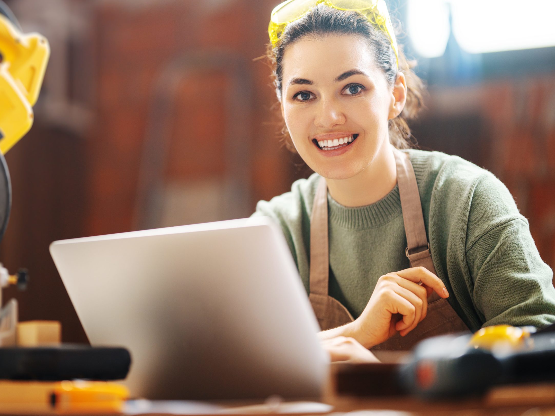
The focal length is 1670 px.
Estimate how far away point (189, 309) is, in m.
1.72
